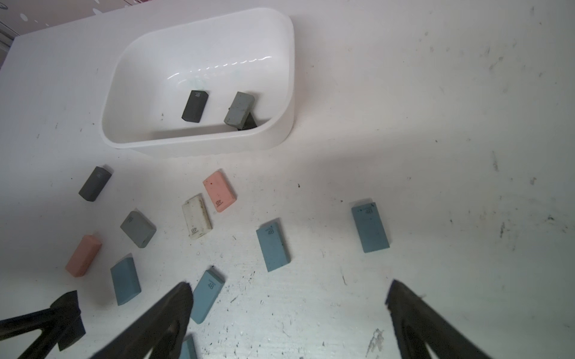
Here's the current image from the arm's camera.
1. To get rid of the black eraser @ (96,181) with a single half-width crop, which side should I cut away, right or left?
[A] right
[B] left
[B] left
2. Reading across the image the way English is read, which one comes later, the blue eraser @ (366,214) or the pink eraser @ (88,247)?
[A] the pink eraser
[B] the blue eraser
[B] the blue eraser
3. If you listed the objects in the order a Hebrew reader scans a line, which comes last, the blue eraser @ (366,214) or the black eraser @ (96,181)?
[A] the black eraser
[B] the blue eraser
[A] the black eraser
